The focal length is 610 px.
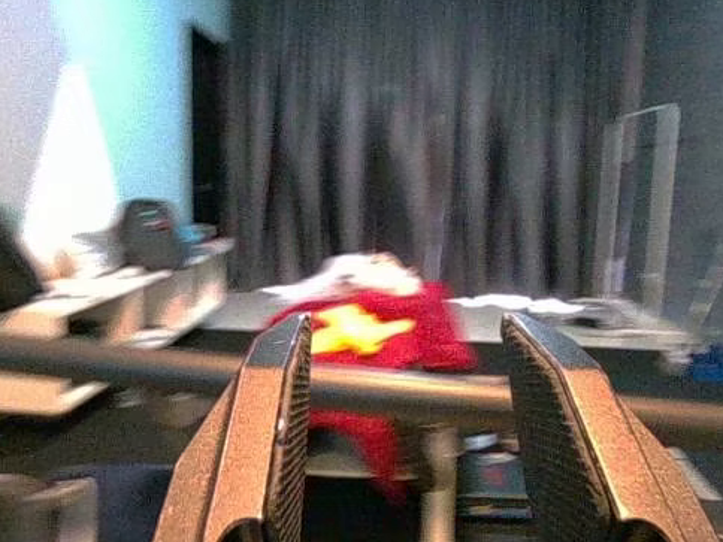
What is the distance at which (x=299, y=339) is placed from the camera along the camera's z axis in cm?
9.8

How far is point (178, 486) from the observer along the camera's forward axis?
0.239ft

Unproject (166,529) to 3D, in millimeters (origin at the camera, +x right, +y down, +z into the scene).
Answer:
(-21, 28, 68)

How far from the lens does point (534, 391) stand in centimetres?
9.2

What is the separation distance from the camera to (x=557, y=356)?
8.9 cm

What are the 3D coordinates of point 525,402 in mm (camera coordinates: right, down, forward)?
(25, 20, 97)

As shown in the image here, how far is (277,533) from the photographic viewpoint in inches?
2.63

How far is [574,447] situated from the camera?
76 millimetres

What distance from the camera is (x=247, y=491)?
0.227 feet

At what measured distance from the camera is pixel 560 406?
0.08 meters

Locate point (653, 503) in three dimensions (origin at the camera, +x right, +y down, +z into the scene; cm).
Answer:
(3.2, 2.6, 7.0)

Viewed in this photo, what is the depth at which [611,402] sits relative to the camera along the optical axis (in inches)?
3.17
